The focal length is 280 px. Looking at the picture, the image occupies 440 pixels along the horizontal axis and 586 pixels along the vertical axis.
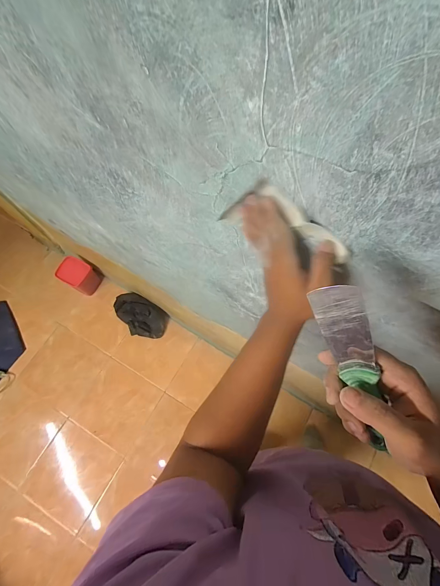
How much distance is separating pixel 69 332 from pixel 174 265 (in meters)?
0.921

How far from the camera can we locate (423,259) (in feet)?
0.873

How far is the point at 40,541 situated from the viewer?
1.121m

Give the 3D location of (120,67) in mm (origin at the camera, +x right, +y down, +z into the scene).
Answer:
(-92, -209, 262)

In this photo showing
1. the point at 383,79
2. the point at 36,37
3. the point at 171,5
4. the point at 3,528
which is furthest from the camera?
the point at 3,528

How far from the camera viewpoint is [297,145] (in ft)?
0.759

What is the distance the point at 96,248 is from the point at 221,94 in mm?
876

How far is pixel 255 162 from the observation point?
26.9cm

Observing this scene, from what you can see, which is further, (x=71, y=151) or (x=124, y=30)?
(x=71, y=151)

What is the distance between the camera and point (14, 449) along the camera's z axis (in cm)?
119.7

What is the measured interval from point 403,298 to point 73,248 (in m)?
1.387

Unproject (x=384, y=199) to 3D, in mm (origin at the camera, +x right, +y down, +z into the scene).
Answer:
(136, -77, 235)

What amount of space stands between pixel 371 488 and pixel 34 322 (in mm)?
1493

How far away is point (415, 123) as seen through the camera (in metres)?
0.177

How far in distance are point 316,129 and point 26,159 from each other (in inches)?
25.57

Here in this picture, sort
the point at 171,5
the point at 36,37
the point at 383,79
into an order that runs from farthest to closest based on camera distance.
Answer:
the point at 36,37, the point at 171,5, the point at 383,79

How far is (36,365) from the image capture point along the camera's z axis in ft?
4.208

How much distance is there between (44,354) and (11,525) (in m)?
0.656

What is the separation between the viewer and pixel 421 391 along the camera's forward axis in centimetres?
22.7

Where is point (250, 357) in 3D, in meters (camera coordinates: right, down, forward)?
(0.039, 0.081, 0.355)

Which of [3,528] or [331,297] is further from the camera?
[3,528]

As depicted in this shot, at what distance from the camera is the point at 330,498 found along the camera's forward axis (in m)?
0.292

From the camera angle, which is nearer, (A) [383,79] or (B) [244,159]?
(A) [383,79]
